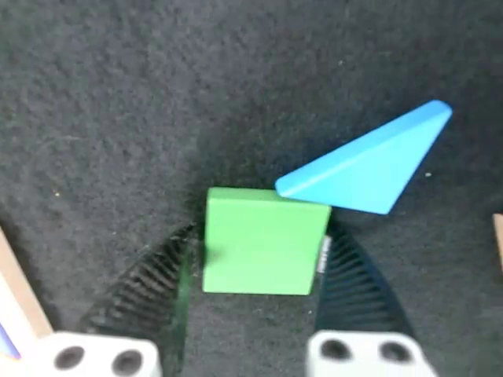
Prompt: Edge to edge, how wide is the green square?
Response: 3.8cm

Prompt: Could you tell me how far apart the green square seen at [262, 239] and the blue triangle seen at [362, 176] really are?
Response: 3.7cm

